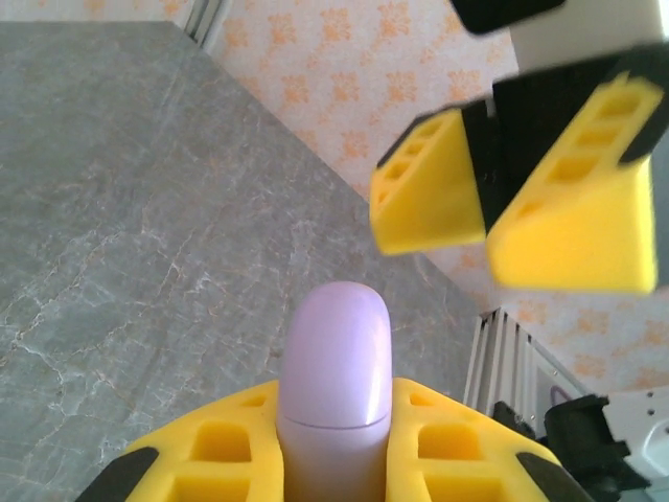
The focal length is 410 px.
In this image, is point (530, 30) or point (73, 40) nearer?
point (530, 30)

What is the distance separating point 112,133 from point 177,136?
0.257 ft

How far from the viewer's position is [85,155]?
0.412 meters

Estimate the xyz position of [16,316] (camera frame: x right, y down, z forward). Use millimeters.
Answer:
(-225, 46, 293)

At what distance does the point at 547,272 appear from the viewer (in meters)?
0.102

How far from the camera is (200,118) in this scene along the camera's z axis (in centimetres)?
56.0

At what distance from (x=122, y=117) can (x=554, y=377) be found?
2.501ft

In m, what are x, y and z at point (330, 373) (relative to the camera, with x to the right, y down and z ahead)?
(0.000, 0.020, 0.066)

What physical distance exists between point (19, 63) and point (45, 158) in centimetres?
13.9

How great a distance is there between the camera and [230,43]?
721 millimetres

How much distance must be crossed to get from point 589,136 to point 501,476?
0.304 feet

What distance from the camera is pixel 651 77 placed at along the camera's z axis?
0.355ft

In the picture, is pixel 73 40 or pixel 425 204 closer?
pixel 425 204

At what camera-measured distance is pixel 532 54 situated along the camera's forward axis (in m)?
0.159

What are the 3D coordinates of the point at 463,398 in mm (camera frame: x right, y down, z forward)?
(174, 191, 531)

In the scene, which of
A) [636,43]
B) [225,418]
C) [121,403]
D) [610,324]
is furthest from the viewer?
[610,324]

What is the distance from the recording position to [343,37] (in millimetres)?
640

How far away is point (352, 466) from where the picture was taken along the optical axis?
0.212 feet

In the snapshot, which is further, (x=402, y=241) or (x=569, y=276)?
(x=402, y=241)

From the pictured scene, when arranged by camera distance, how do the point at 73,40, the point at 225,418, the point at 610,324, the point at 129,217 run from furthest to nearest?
the point at 610,324 → the point at 73,40 → the point at 129,217 → the point at 225,418

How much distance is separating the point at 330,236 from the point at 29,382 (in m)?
0.377

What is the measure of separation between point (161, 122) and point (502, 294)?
1.991 ft

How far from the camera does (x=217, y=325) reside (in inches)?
15.13
